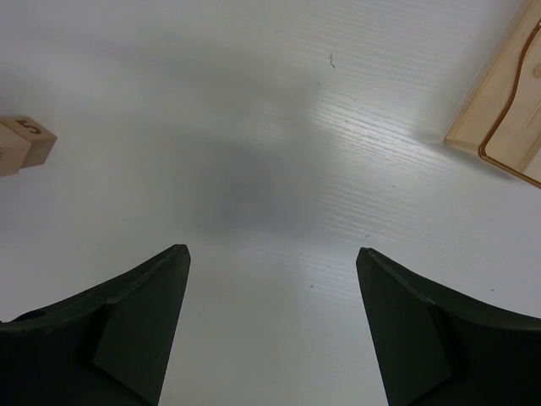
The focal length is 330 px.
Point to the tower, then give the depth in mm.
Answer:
(21, 145), 246 mm

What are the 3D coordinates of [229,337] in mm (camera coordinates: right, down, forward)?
(-46, 128, 325)

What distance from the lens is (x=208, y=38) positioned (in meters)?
0.25

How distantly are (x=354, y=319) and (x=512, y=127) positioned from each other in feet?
0.68

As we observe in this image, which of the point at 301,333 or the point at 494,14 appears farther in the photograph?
the point at 301,333

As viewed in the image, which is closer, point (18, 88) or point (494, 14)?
point (494, 14)

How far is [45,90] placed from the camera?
0.27 meters

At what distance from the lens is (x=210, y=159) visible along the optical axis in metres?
0.28

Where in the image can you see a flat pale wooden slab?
[507, 110]

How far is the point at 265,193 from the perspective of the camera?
28.4cm

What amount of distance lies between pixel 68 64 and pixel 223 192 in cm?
16.1

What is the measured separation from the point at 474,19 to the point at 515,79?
2.13 inches

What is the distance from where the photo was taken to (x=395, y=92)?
0.26 m

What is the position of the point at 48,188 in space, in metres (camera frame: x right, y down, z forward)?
(-0.205, -0.017, 0.296)

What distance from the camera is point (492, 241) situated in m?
0.28

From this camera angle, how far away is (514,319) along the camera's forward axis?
70 millimetres

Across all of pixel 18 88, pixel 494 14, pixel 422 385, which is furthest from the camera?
pixel 18 88

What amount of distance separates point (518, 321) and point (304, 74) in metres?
0.23

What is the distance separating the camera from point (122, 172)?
0.942 ft
